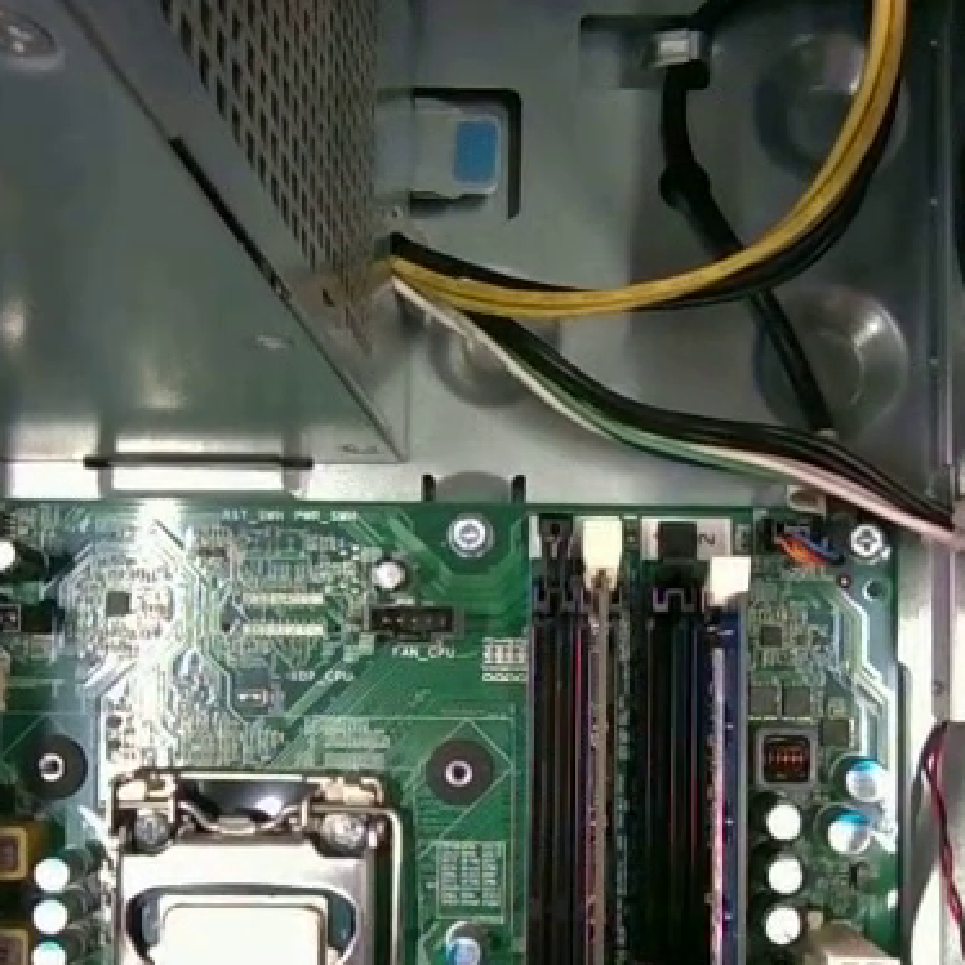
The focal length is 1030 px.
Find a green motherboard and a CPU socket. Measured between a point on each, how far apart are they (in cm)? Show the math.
Green motherboard: at (158, 826), depth ≈ 18.4 cm
CPU socket: at (248, 875), depth ≈ 18.2 cm
Difference in the image plane ≈ 1.9 cm
Depth difference = 18.4 − 18.2 = 0.2 cm
Total distance = √(difference in the image plane² + depth difference²) = √(1.9² + 0.2²) = 1.9 cm
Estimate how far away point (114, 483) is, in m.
0.194
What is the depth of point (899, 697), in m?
0.193
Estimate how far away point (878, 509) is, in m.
0.178
